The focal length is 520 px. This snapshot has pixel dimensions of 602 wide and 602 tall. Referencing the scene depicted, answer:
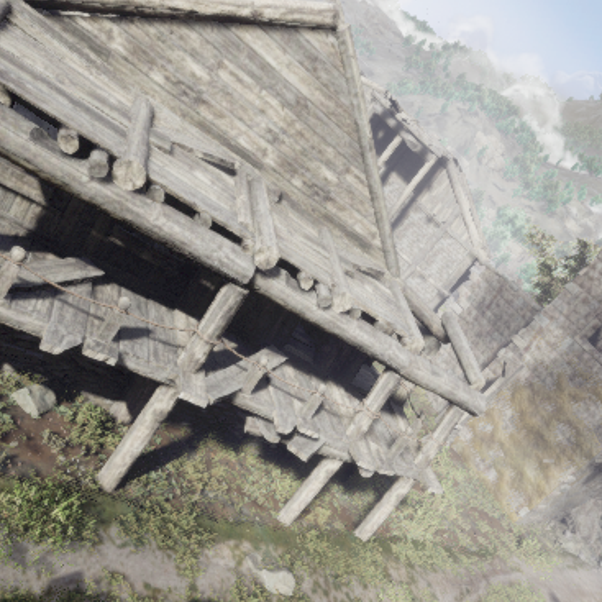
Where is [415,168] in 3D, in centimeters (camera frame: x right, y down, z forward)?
(703, -774, 3274)

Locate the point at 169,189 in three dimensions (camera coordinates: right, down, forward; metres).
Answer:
(-1.89, -1.57, 8.36)

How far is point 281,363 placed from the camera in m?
11.9

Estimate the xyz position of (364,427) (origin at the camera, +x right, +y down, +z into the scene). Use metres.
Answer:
(1.45, 2.85, 11.39)

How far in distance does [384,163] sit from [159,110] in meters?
23.1

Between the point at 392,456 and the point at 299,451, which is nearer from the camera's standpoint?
the point at 299,451

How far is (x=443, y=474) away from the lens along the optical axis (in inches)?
778

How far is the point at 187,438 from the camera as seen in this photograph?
12.7 m

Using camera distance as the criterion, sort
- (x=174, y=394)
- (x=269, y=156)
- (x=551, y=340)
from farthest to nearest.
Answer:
(x=551, y=340), (x=269, y=156), (x=174, y=394)

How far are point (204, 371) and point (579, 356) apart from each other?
16490 mm

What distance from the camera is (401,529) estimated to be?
49.5ft

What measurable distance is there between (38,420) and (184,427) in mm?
3252

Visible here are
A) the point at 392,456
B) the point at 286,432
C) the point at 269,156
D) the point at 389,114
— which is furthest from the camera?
the point at 389,114

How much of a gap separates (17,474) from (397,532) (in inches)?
402

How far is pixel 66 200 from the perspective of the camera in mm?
9991

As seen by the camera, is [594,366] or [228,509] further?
[594,366]

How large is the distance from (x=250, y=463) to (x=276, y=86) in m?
8.45

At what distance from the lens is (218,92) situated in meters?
10.2

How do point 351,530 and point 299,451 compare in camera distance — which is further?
point 351,530

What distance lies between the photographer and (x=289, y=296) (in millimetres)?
9558

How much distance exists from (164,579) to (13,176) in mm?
7185

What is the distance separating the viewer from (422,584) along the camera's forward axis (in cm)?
1275

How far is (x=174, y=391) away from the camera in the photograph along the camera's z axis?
30.9 ft
